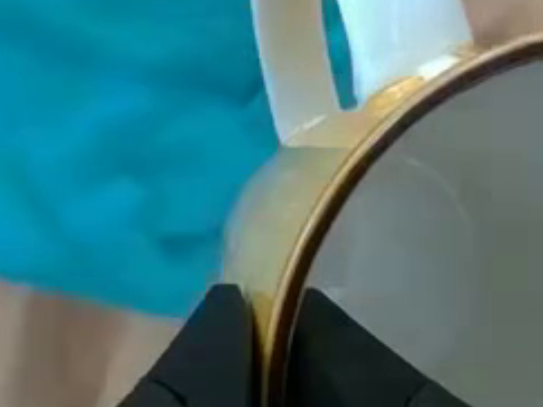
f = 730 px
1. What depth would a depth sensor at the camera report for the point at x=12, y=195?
~27.4 centimetres
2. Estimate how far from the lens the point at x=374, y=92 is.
~10.1 centimetres
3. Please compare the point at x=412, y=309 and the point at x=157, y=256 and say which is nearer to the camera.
the point at x=412, y=309
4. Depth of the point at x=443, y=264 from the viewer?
~13.2 centimetres
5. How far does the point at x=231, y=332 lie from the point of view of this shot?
~8.6 centimetres
